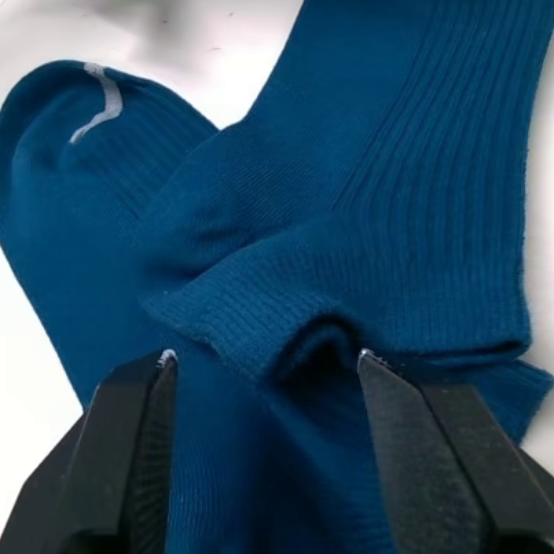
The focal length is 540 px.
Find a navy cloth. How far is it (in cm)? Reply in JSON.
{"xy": [345, 220], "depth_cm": 12.7}
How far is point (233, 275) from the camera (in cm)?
11.7
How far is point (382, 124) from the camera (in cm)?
13.8
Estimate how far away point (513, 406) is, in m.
0.10
